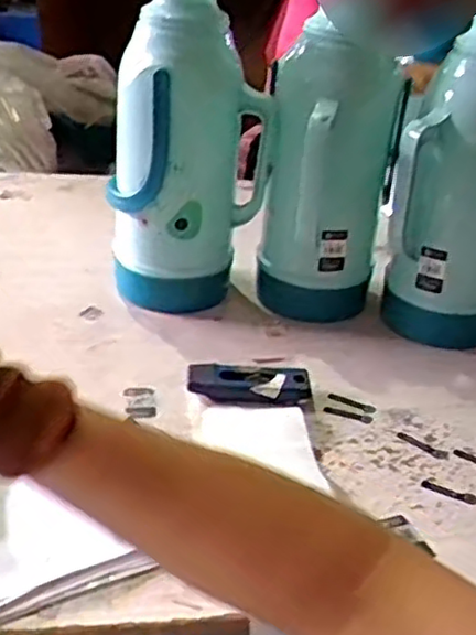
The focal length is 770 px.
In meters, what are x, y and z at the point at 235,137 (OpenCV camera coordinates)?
(-0.004, -0.234, 1.009)

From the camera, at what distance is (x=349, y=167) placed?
1.073 metres

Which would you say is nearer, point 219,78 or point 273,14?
point 219,78

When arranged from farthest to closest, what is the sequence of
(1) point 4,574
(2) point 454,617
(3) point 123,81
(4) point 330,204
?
1. (4) point 330,204
2. (3) point 123,81
3. (1) point 4,574
4. (2) point 454,617

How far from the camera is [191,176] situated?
3.120 feet

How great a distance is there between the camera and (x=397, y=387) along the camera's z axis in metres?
0.893

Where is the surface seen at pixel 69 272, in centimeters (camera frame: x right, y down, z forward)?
(-23.9, -6.3, 109.5)

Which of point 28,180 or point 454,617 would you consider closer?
point 454,617

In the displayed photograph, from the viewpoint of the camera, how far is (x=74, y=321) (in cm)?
98.8

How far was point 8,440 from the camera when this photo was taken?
12.48 inches

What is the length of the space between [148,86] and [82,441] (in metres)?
0.657

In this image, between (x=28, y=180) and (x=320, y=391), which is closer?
(x=320, y=391)

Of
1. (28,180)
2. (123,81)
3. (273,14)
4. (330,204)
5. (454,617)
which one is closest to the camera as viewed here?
(454,617)

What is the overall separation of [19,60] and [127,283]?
1.043 metres

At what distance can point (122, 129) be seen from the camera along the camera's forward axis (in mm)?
964

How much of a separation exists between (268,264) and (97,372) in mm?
287

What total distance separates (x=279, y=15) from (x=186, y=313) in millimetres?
1248

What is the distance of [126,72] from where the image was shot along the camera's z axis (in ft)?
3.099

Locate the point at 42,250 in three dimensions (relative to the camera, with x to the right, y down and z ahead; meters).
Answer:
(-0.288, -0.098, 1.139)

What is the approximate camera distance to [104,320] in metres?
1.005

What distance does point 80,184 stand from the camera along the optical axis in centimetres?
140.0

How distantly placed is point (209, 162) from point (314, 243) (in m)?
0.165

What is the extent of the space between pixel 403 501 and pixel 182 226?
17.45 inches
